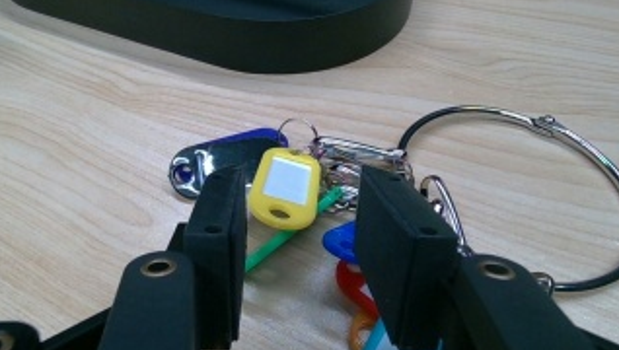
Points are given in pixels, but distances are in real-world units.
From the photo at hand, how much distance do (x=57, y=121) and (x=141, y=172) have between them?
0.189 feet

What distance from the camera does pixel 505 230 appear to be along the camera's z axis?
0.522 feet

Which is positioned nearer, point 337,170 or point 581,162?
point 337,170

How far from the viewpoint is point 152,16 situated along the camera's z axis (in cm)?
21.2

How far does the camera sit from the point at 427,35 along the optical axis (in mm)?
239

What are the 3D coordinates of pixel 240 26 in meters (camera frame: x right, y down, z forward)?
(-0.032, -0.069, 0.196)

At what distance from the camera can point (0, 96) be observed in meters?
0.20

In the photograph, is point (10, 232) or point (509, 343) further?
point (10, 232)

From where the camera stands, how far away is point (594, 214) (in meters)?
0.17

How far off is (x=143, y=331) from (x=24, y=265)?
122mm

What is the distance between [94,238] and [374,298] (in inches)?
4.45

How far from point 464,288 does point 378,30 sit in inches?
6.89

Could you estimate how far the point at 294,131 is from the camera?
0.19 meters

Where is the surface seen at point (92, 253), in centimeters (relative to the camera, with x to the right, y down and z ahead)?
(-8.0, 2.9, 14.7)

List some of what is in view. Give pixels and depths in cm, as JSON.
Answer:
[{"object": "yellow tag", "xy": [285, 185], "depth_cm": 13.8}]

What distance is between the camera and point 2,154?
177 millimetres

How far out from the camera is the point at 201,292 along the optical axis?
72 millimetres

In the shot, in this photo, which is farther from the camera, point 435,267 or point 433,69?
point 433,69
